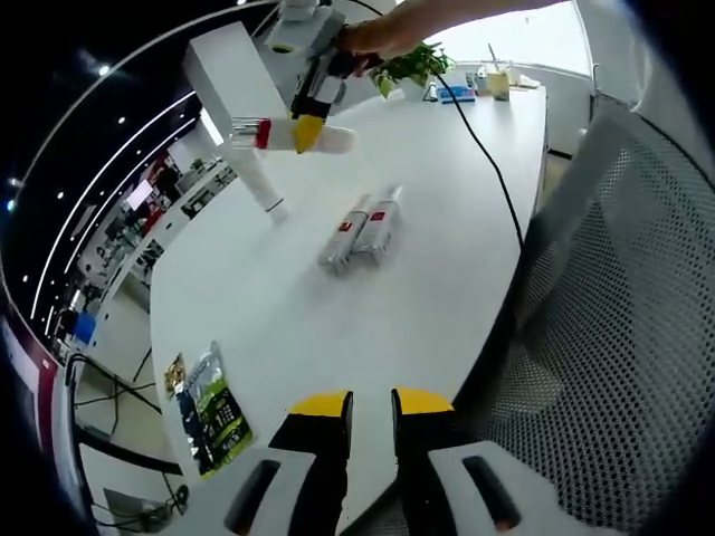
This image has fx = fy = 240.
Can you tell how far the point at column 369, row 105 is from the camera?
104 cm

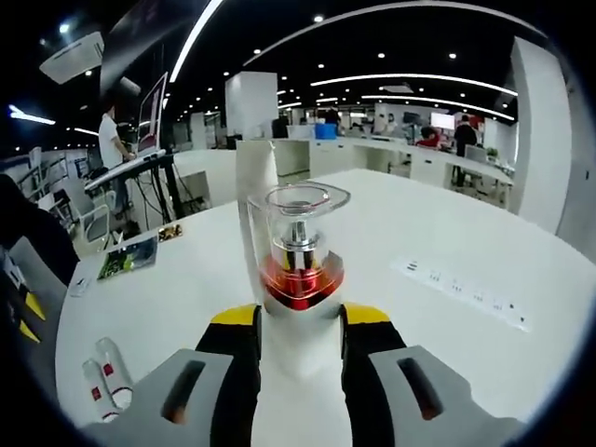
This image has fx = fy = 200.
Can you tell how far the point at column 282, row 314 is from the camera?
9 cm

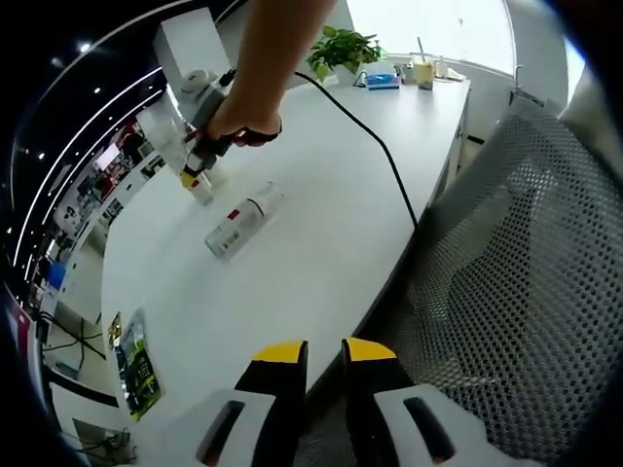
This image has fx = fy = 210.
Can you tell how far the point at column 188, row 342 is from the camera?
18 cm

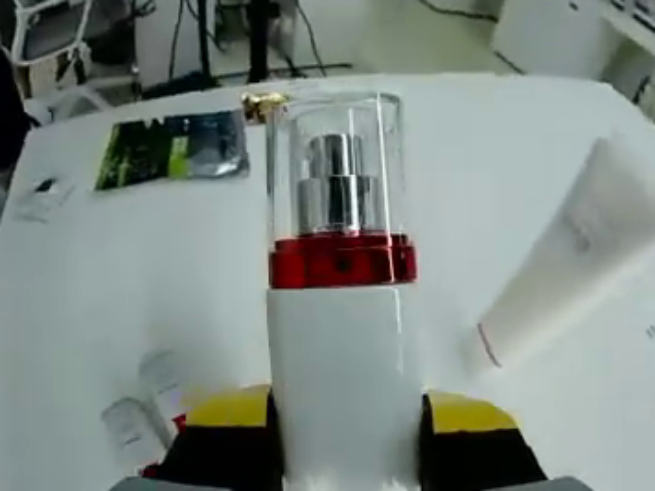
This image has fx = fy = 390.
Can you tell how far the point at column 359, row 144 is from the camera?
10 cm

